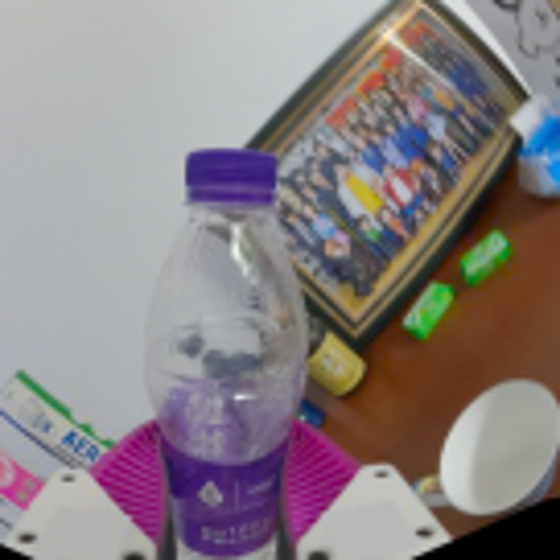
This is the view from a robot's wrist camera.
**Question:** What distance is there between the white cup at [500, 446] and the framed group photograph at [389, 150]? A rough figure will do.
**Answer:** 44 cm

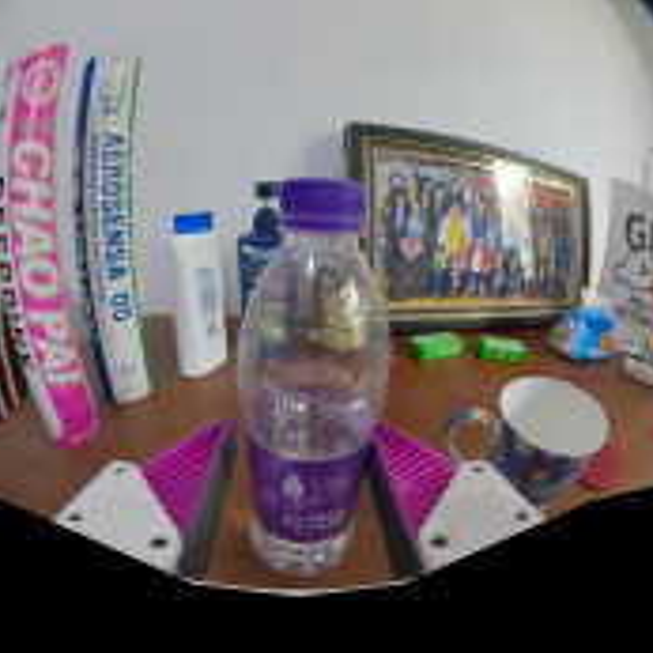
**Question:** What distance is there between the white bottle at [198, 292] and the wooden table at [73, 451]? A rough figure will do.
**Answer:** 23 cm

